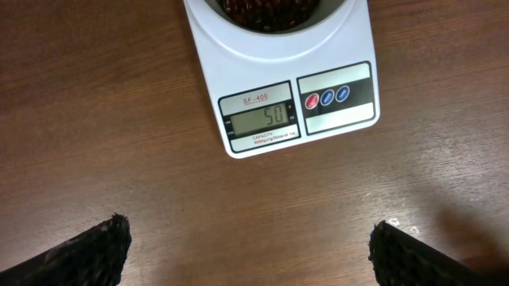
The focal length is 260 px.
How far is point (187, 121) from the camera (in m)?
0.260
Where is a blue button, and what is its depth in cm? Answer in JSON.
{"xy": [343, 91], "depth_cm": 23.8}
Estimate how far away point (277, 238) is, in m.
0.286
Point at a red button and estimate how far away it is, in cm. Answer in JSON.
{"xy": [313, 98], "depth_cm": 23.9}
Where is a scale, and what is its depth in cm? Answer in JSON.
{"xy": [292, 80], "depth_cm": 23.3}
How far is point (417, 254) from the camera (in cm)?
7.3
